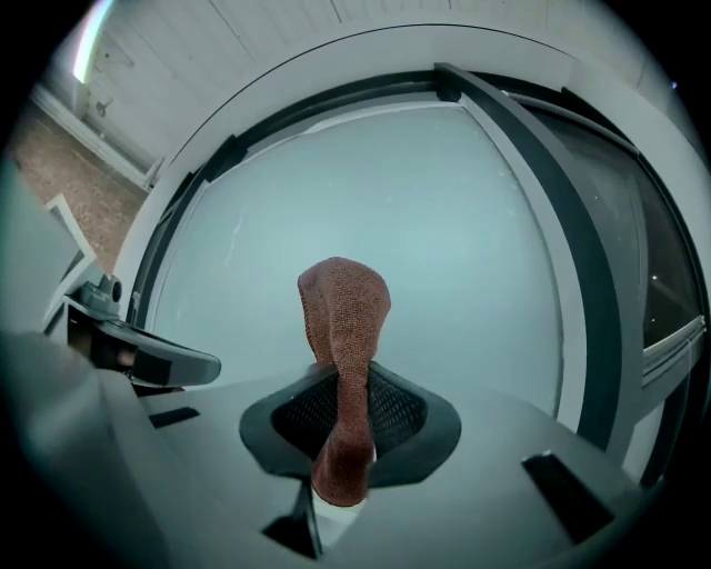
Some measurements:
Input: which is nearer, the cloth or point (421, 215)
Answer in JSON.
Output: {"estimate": "cloth"}
